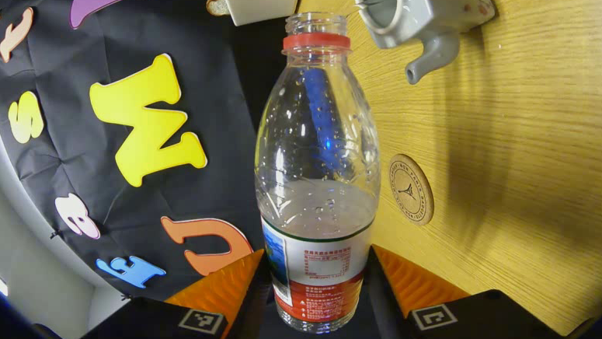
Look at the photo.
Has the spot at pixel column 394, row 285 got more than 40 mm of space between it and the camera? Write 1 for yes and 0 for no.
1
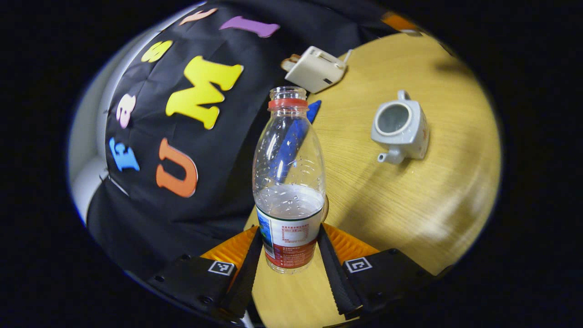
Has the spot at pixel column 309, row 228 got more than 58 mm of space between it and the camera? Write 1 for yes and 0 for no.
1
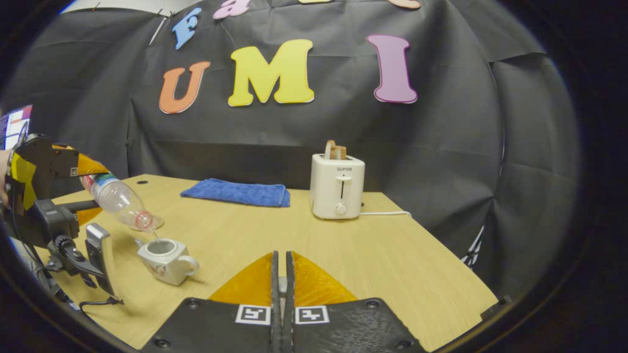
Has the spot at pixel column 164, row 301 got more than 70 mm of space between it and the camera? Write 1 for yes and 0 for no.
1
